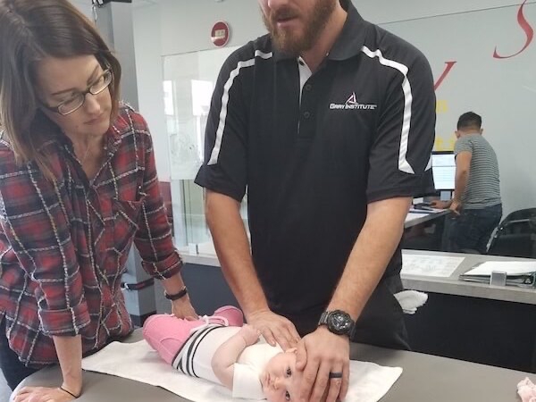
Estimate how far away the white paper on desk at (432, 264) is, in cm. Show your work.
Opposite edges: (402, 256), (463, 261)
Actual size: about 28.2 cm
Apparent size = sqrt((463 - 402)^2 + (261 - 256)^2) = 61 px
Focal length: about 520 px
Depth = focal length * actual size / apparent size = 520 * 28.2 / 61 = 240.4 cm
